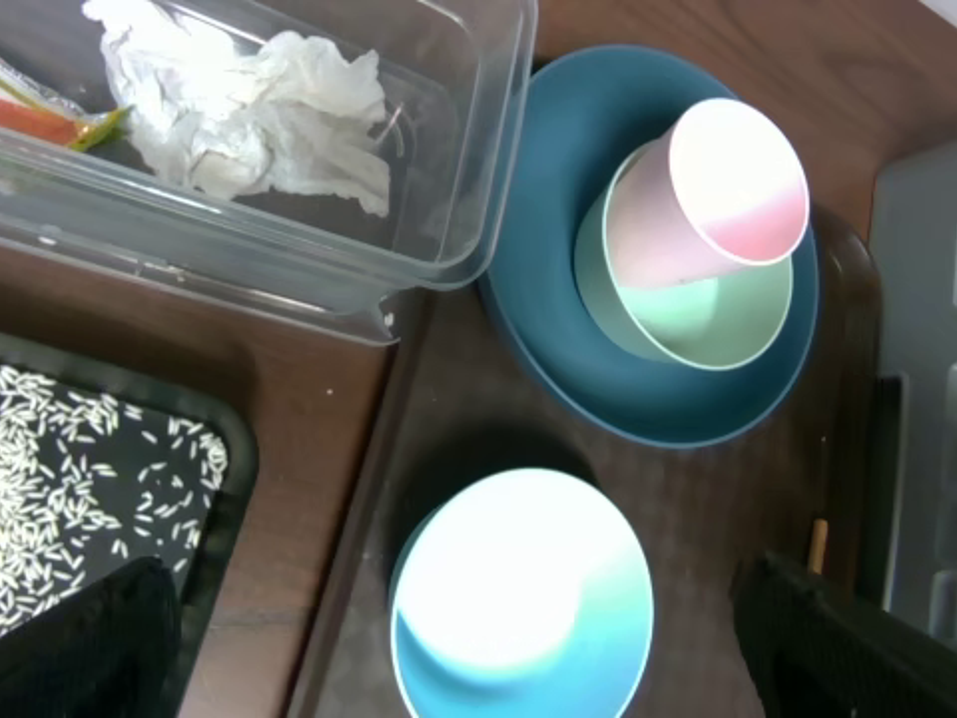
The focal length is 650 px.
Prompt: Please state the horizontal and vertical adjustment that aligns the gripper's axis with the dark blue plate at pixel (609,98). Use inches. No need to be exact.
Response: The sideways and vertical offset from the gripper's axis to the dark blue plate at pixel (609,98) is 3 inches to the right and 2 inches up.

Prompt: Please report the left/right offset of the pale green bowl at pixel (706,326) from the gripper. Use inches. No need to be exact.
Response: 5 inches to the right, more or less.

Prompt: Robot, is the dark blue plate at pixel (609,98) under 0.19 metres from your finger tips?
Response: no

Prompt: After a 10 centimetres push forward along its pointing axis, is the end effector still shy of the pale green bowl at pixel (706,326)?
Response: yes

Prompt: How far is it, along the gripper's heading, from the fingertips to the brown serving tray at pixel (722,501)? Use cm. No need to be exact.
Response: Approximately 22 centimetres.

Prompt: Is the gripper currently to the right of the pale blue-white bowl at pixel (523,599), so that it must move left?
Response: no

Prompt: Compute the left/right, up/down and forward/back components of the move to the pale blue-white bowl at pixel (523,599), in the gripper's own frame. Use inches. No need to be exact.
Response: It's 1 inch to the right, 7 inches down and 6 inches forward in the gripper's frame.

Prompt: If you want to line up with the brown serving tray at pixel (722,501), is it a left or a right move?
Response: Should be right.

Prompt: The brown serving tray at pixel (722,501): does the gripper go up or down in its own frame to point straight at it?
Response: In the gripper's frame, the vertical direction toward the brown serving tray at pixel (722,501) is down.

